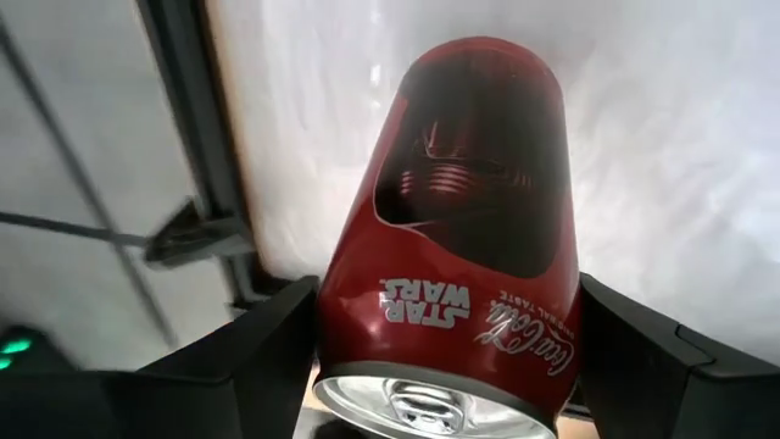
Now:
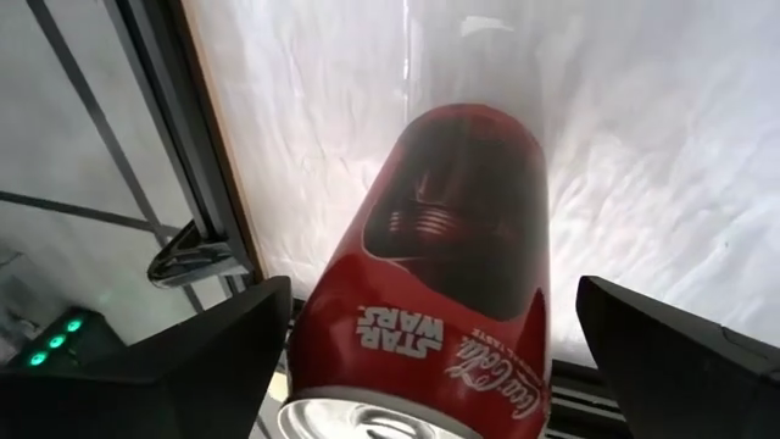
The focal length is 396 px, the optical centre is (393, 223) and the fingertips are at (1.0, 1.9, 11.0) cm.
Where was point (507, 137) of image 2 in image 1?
[520, 71]
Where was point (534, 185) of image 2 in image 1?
[553, 126]
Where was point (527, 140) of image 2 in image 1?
[543, 74]
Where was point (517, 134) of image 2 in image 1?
[531, 68]
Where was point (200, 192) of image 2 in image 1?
[203, 164]
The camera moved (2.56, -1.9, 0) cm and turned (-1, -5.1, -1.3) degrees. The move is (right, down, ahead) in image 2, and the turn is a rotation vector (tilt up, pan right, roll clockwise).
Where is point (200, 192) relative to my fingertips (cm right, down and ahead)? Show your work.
Match in image 1: (203, 164)
Lens distortion: small
Without the rotation = (203, 164) rotated by (1, 5.1, 1.3) degrees = (246, 155)
Shift in x = 246 - 200 = 46 px
Pixels from centre = 246 - 393 = -147 px
Depth = (focal length * move right - pixels from centre * move ahead) / shift = (396 * 2.56 - (-147) * 0) / 46 = (1013.76 - 0) / 46 = 1013.76 / 46 = 22.0 cm
Right of the camera = (x - centre x) * depth / focal length = (200 - 393) * 22.0 / 396 = -10.7 cm
Down from the camera = (y - centre y) * depth / focal length = (192 - 223) * 22.0 / 396 = -1.7 cm
From the fingertips = (right, down, depth) - fingertips = (-10.7, -1.7, 22.0) - (1.0, 1.9, 11.0) = (-11.7, -3.6, 11.0) cm
Would closing now pinch that exact spot? no
